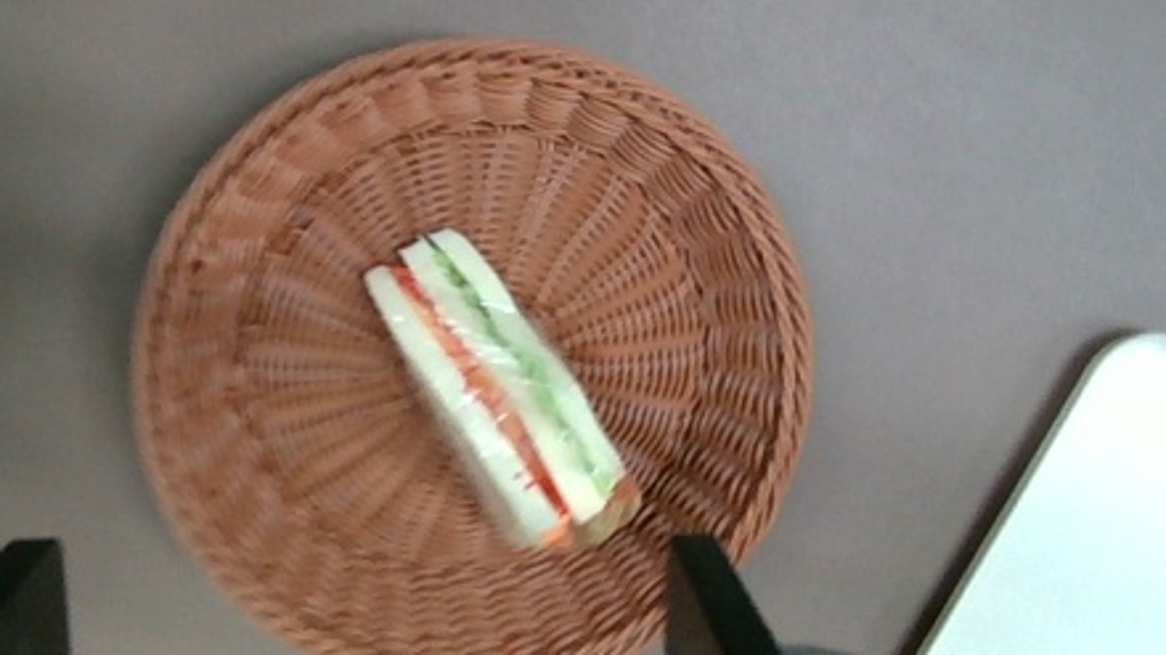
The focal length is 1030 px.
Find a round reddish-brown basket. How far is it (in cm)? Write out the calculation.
Location: (276, 330)
Edges: (225, 588), (720, 136)
Span in the image = √((720 − 225)² + (588 − 136)²) = 670 px
True span ≈ 28.9 cm
Distance = focal length × true span / span in the image = 1030 × 28.9 / 670 = 44.4 cm
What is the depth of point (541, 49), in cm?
42.3
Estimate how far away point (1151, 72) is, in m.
0.501
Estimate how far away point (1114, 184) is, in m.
0.509
